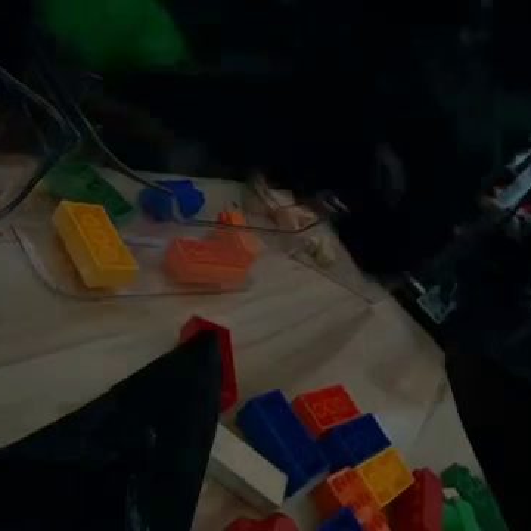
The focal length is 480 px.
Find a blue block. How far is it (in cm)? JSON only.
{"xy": [280, 440], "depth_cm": 32.2}
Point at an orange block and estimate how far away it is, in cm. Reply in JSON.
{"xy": [323, 407], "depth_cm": 37.7}
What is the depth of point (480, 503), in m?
0.457
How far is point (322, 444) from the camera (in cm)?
35.6
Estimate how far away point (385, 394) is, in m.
0.525
